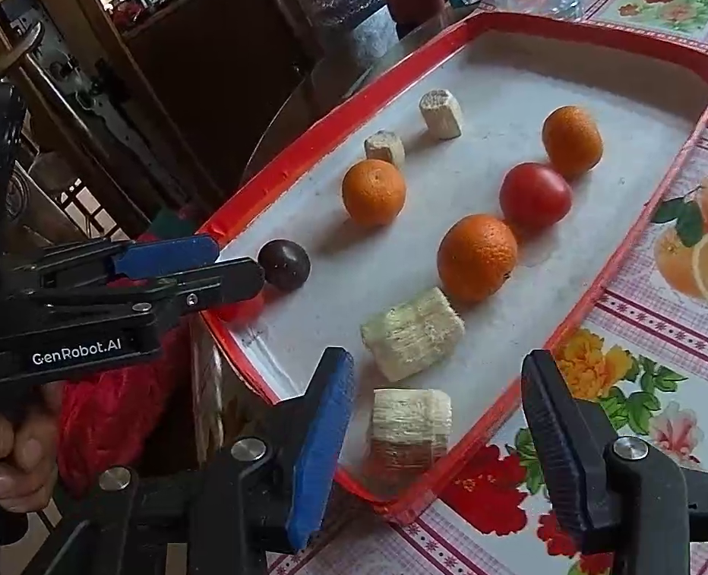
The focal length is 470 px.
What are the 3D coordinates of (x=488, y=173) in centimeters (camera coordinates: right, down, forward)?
(7.5, -6.4, 24.9)

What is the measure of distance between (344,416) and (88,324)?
0.310 ft

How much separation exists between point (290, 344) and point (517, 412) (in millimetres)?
116

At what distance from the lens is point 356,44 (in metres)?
0.531

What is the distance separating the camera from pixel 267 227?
0.295 metres

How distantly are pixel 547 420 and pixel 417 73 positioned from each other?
0.955 feet

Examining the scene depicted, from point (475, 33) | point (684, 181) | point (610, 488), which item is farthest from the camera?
point (475, 33)

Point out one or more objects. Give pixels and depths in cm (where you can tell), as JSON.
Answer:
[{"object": "pale cut chunk", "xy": [412, 420], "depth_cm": 15.0}, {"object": "red tray", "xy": [639, 214]}]

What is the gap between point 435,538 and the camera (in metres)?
0.154

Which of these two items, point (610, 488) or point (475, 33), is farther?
point (475, 33)

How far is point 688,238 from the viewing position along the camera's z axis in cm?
17.4

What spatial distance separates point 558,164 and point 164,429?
545mm

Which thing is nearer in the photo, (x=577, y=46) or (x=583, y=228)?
(x=583, y=228)

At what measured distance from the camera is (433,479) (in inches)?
5.56

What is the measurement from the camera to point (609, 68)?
253 mm

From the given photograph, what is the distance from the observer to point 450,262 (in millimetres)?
189

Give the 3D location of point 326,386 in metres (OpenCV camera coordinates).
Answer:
(-0.007, 0.023, 0.107)

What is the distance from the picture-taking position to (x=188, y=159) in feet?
3.973
